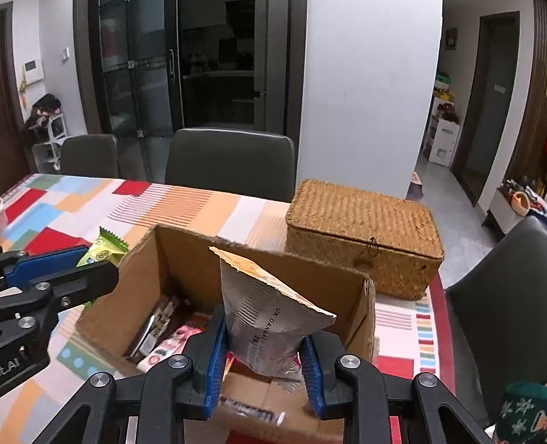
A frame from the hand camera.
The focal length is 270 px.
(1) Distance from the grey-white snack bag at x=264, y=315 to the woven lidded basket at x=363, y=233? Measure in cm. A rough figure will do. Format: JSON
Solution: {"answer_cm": 32}
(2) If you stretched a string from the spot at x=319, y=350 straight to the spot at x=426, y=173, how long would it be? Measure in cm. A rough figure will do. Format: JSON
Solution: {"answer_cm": 316}
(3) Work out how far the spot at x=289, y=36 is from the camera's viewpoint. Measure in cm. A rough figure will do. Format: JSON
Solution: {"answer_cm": 101}
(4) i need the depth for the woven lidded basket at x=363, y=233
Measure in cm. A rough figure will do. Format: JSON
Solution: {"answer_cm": 38}
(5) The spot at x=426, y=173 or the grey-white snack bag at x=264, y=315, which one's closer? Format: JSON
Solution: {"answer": "grey-white snack bag at x=264, y=315"}
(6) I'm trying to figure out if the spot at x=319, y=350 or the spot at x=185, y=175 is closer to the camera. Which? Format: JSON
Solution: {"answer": "spot at x=319, y=350"}
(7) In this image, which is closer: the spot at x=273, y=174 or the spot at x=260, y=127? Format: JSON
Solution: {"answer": "spot at x=273, y=174"}
